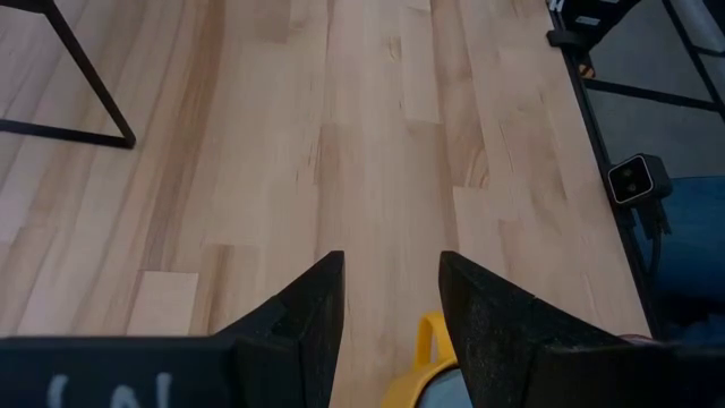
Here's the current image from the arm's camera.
### Estimate how much forward motion is left before the fingertips draw level with the yellow handle at (432, 328). Answer in a sentence.
It's 105 mm.

### What lateral offset separates the yellow handle at (432, 328) from the gripper's fingertips? Tell me briefly.
Maybe 34 mm to the right.

### Point the gripper at the yellow handle at (432, 328): going by the camera picture, up or down? Tell me briefly.
Down from the camera's view.

